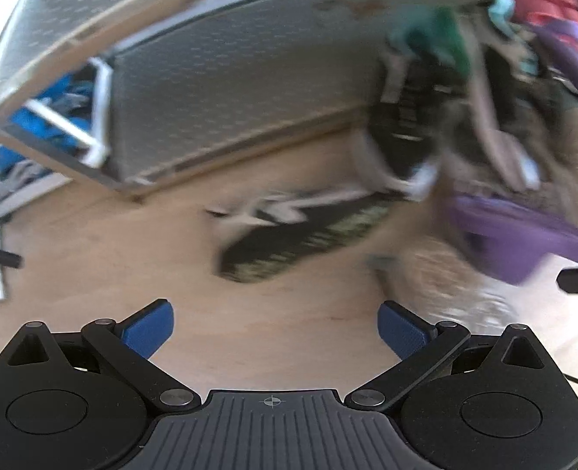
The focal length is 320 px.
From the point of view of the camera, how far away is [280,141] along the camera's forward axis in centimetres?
42.3

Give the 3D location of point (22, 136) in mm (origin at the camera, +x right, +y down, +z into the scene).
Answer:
(-256, -96, 226)

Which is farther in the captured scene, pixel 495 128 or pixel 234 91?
pixel 234 91

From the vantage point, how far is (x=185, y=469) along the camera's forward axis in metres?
0.042

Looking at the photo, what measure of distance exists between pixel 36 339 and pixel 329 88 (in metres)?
0.435

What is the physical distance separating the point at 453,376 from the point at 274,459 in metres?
0.047

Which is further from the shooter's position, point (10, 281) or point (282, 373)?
point (10, 281)

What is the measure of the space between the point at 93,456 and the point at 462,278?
0.363 metres

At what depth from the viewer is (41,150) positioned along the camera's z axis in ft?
0.844

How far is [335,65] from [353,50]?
1.68 inches

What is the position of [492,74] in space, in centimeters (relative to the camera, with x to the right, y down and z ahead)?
(24.0, -18.7, 29.4)

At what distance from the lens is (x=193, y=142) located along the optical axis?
42.5 centimetres

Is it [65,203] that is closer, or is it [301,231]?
[301,231]

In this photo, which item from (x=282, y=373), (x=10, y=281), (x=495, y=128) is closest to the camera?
(x=495, y=128)

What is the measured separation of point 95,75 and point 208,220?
0.323m

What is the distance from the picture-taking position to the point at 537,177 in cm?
31.7

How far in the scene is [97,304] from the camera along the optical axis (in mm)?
456

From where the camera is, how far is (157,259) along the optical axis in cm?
45.5

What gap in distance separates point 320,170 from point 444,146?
0.560ft

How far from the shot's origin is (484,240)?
0.312 metres

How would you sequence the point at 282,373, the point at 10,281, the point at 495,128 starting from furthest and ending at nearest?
1. the point at 10,281
2. the point at 282,373
3. the point at 495,128

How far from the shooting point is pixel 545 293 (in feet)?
1.244

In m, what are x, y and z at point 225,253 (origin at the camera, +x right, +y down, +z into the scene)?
(-0.073, 0.022, 0.375)
